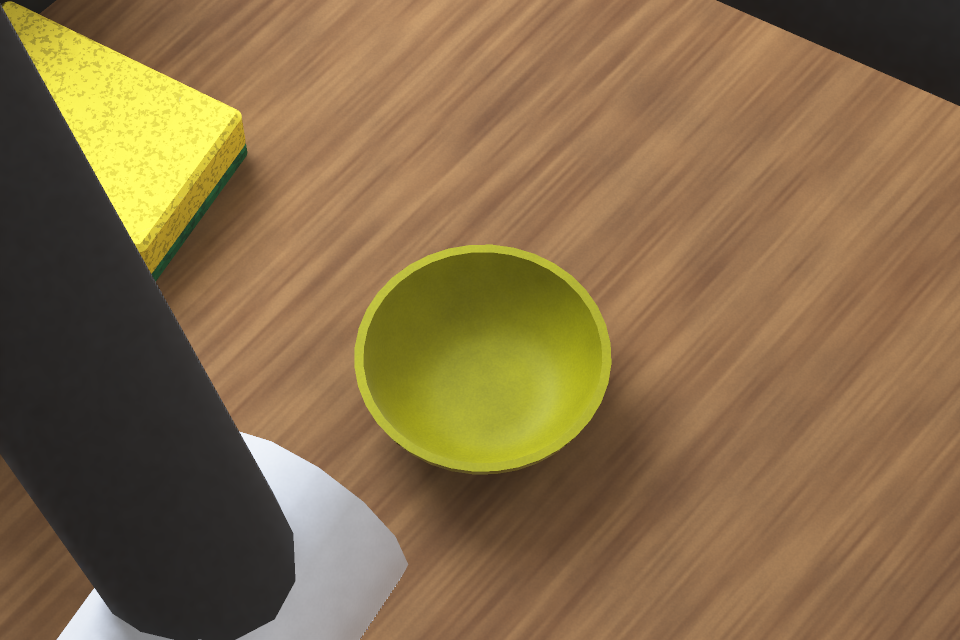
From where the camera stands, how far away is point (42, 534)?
814 mm

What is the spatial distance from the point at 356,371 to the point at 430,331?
0.040 m

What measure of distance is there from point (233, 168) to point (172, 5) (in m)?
0.078

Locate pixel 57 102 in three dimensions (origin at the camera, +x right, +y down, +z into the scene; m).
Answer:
(-0.147, -0.076, 0.865)

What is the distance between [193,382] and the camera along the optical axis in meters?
0.569

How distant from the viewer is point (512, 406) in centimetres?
83.1

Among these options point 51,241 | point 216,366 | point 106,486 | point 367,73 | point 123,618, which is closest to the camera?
point 51,241

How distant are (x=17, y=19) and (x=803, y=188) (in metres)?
0.284

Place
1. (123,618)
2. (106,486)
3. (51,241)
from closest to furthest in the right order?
(51,241) → (106,486) → (123,618)

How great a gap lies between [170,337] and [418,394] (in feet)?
0.926

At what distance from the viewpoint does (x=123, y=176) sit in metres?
0.850

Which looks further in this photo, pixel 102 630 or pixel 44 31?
pixel 44 31

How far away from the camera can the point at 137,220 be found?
84.1 centimetres

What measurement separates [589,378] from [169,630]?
244 millimetres

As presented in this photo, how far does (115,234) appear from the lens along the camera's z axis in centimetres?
52.9

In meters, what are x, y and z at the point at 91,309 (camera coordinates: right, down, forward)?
(-0.082, -0.002, 0.523)

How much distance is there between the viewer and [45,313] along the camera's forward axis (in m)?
0.515

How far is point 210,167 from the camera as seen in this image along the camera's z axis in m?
0.858

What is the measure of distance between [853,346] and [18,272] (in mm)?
408

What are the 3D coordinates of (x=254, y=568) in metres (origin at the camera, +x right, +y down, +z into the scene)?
(-0.055, 0.061, 0.610)

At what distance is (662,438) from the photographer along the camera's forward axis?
0.830 m

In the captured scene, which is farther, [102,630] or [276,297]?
[276,297]
